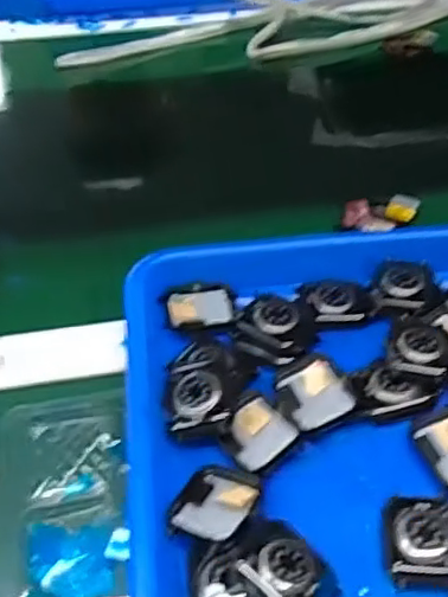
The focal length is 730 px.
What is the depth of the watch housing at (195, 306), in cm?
43.4
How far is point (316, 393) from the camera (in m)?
0.384
